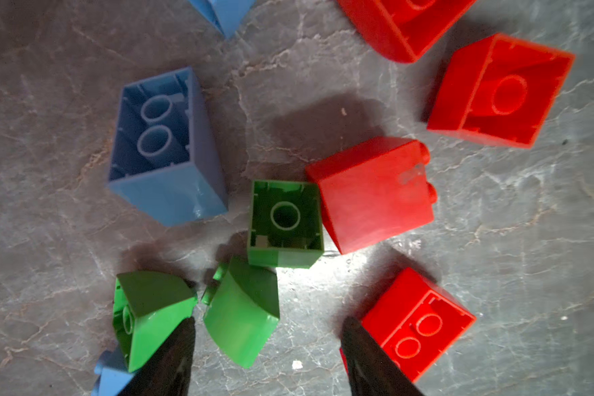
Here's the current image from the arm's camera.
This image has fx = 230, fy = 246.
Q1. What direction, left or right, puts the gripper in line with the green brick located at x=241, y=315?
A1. Hmm, left.

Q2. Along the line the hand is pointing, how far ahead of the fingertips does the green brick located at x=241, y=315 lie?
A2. Roughly 0.011 metres ahead of the tips.

